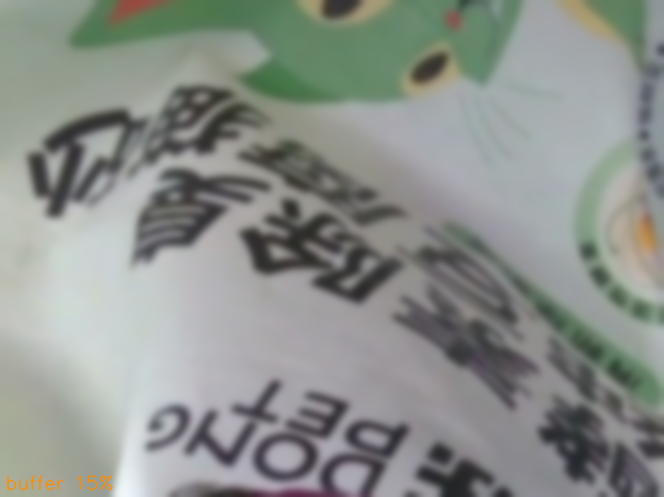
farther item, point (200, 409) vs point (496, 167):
Point (496, 167).
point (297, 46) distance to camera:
8.1 inches.
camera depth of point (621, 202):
7.3 inches.
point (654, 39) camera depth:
7.8 inches.
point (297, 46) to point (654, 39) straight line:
2.9 inches.
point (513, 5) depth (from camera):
7.6 inches.
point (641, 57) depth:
7.5 inches.
